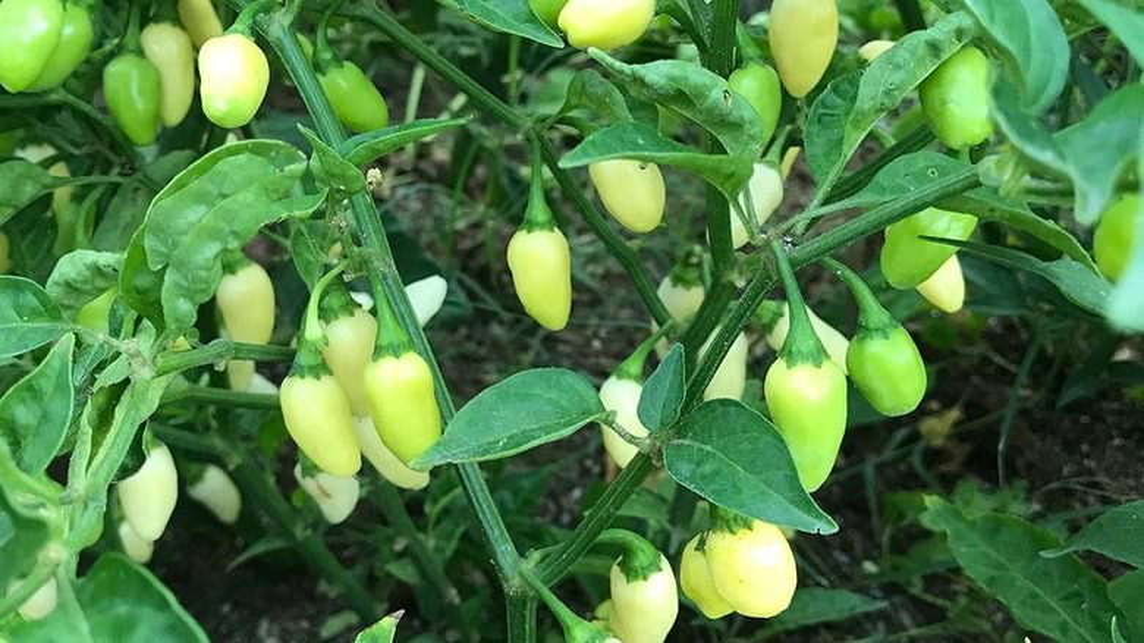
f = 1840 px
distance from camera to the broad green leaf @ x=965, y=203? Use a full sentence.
The distance from the camera to the broad green leaf @ x=965, y=203 comes out to 0.49 meters.
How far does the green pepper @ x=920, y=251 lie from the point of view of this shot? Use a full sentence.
The green pepper @ x=920, y=251 sits 0.55 meters from the camera.
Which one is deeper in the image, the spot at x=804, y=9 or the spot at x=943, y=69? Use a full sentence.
Comparing the spot at x=943, y=69 with the spot at x=804, y=9, the object at greater depth is the spot at x=804, y=9.
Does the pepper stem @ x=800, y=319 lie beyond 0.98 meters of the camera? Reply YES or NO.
NO
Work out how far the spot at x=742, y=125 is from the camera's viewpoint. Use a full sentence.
The distance from the camera to the spot at x=742, y=125 is 0.49 meters.
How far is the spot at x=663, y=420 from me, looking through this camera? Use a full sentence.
The distance from the camera to the spot at x=663, y=420 comes out to 0.52 meters.
